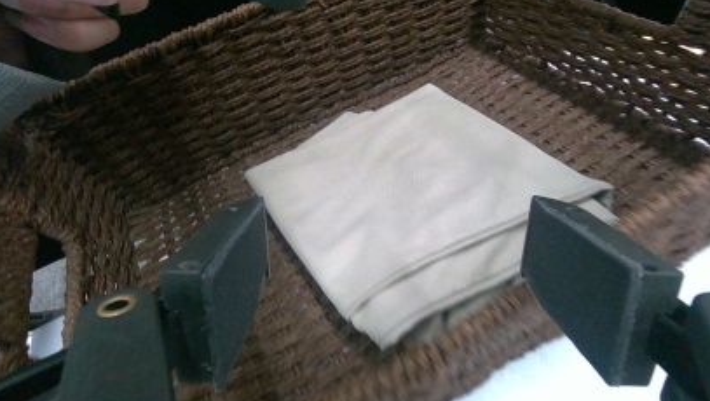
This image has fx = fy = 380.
Which lies at a shorter distance from the camera: the spot at (557, 285) or the folded beige cloth near (410, 199)?
Answer: the spot at (557, 285)
The brown woven basket near (253, 68) is it farther from camera than the spot at (560, 379)?
Answer: yes
the depth at the spot at (297, 285)?
Answer: 9.7 inches
Given the spot at (344, 40) and the spot at (377, 300), return the one farther from the camera.
Answer: the spot at (344, 40)
What's the camera depth reading for the spot at (255, 128)?
Answer: 12.8 inches
please estimate depth for the spot at (259, 124)
Answer: 12.8 inches
how far apart the brown woven basket near (253, 68) and the folded beige cloth near (410, 199)
Answer: 6.3 inches
